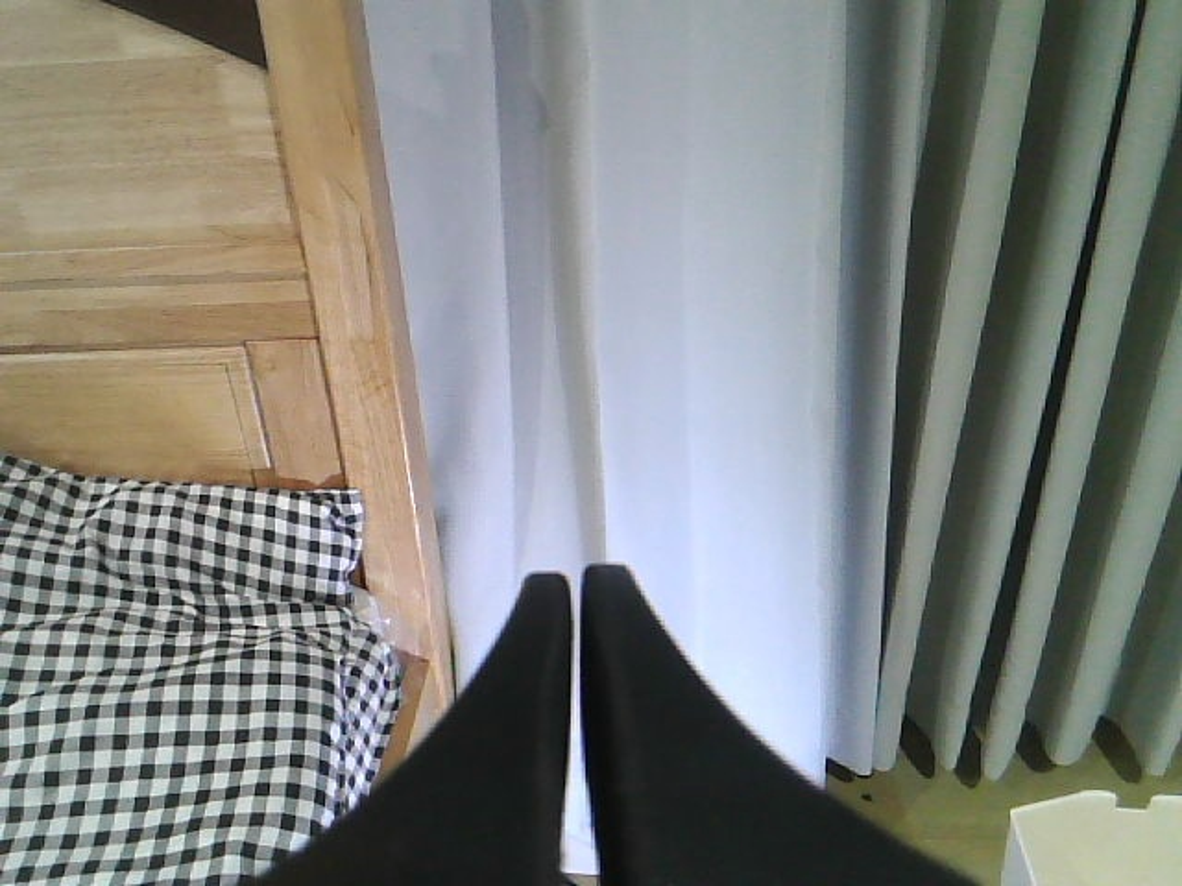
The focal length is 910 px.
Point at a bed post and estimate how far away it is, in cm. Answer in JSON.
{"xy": [318, 54], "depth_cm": 67.5}
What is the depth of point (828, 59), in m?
0.768
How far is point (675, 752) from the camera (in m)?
0.076
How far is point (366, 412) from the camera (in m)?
0.796
